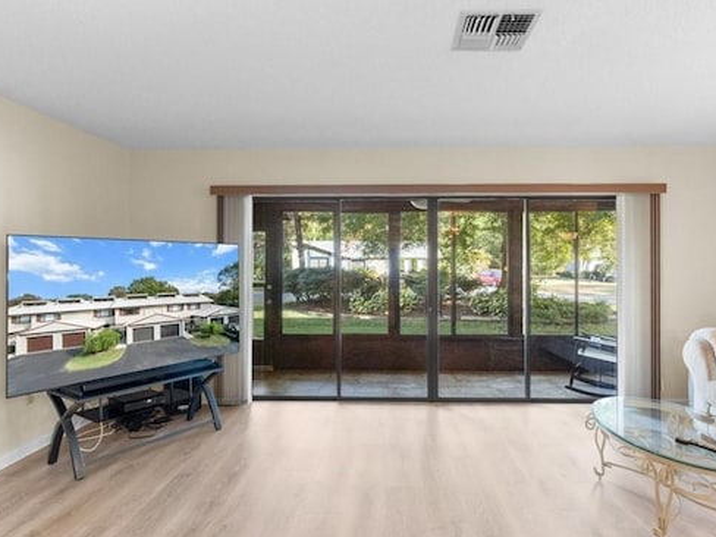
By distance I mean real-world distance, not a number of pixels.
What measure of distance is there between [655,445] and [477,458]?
111 cm

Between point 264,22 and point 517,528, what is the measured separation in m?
2.82

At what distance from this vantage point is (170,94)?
2.72 m

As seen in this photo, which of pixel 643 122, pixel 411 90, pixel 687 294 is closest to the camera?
pixel 411 90

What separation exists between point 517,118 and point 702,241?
7.61ft

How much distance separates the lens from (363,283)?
4.16 meters

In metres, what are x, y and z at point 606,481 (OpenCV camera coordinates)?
(1.58, 1.35, 2.37)

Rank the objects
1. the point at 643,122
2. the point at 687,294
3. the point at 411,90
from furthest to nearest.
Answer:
the point at 687,294, the point at 643,122, the point at 411,90

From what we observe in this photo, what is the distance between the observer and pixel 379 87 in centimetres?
251

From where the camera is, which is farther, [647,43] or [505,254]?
[505,254]

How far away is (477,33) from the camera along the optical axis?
1.90 meters

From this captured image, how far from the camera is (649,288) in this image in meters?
3.55

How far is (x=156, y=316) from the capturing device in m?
2.99

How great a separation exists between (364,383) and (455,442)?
4.49ft

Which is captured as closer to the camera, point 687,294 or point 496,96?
point 496,96

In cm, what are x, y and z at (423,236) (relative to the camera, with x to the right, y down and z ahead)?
(68, -32, 401)

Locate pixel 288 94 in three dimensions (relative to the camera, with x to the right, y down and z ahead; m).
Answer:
(-0.46, -1.15, 2.66)

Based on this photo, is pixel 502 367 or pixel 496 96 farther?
pixel 502 367

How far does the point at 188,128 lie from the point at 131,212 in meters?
1.21

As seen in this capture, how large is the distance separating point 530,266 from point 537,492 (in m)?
2.23

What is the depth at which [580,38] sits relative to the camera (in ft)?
6.33

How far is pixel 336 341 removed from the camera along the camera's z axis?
4.18 m

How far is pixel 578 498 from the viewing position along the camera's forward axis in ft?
7.26
